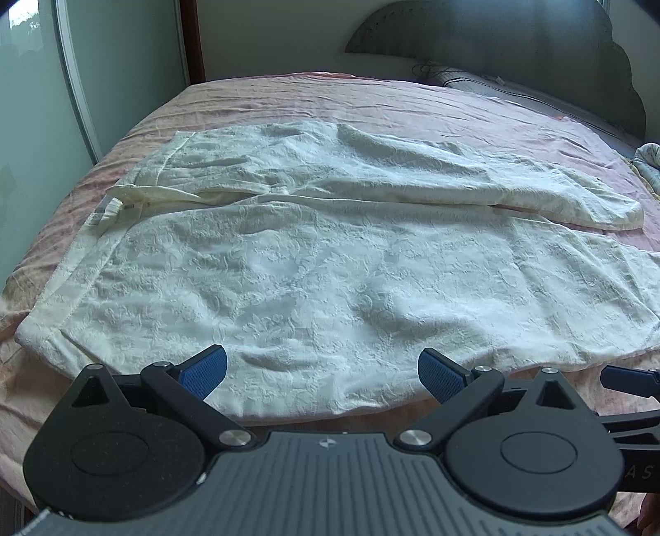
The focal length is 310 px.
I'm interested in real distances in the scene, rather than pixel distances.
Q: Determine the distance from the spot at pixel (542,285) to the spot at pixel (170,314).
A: 30 centimetres
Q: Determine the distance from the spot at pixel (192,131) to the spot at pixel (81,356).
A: 38 centimetres
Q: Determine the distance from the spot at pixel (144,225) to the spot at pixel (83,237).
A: 8 centimetres
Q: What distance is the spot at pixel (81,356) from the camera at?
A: 16 centimetres
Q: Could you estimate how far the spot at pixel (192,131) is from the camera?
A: 41 centimetres
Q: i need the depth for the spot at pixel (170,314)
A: 20 centimetres
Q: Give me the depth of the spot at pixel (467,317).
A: 18 centimetres
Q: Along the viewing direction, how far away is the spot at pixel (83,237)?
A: 24 centimetres
